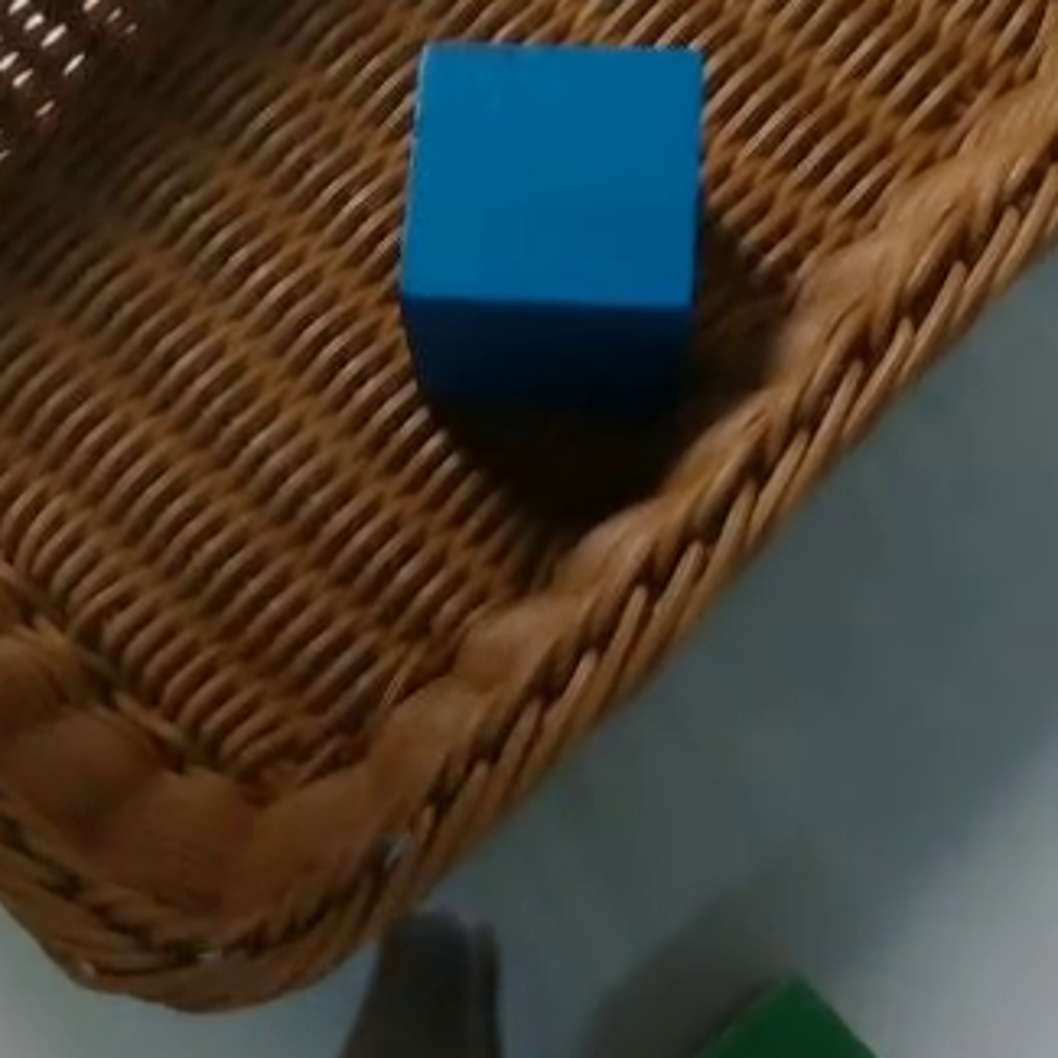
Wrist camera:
Question: How much is the width of the blue cube at <555, 183>?
[A] 23 mm
[B] 48 mm
Answer: B

Question: Estimate the actual length of the blue cube at <555, 183>.
[A] 99 mm
[B] 68 mm
Answer: B

